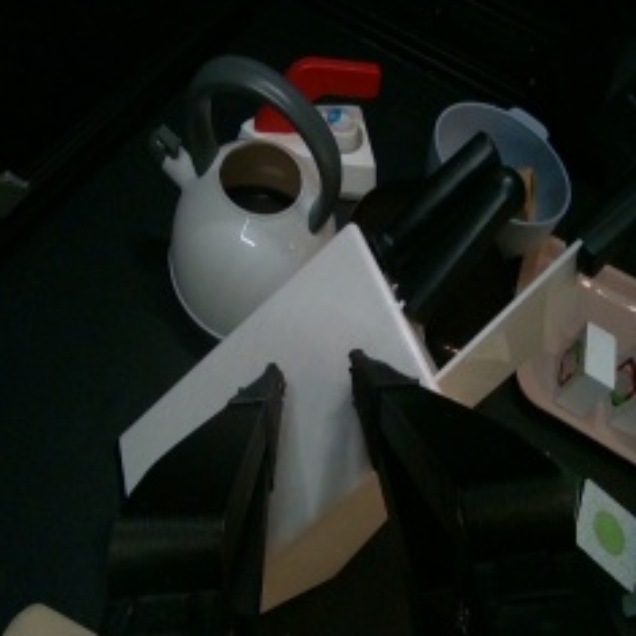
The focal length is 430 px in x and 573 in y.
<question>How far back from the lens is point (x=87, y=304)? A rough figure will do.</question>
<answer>29 cm</answer>
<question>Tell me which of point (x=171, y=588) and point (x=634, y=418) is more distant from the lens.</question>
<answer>Point (x=634, y=418)</answer>
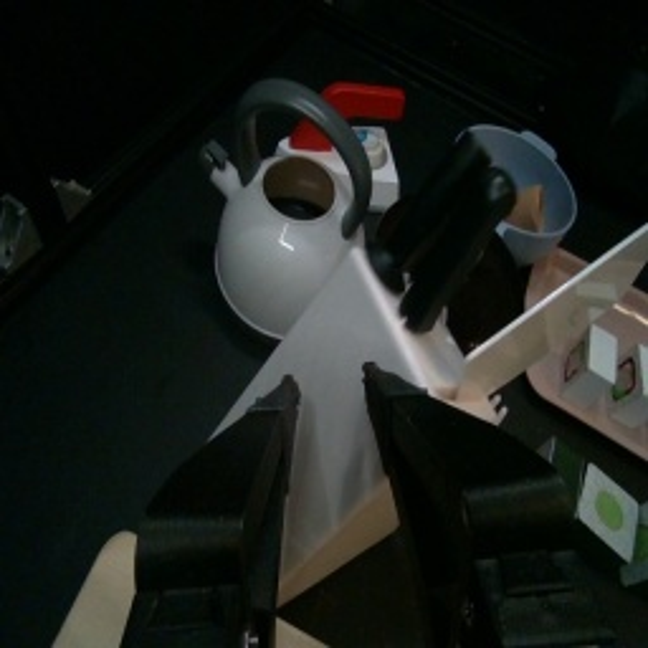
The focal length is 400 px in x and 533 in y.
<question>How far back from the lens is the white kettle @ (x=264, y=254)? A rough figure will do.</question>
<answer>28 cm</answer>
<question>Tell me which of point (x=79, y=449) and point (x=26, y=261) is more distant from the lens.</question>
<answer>Point (x=26, y=261)</answer>
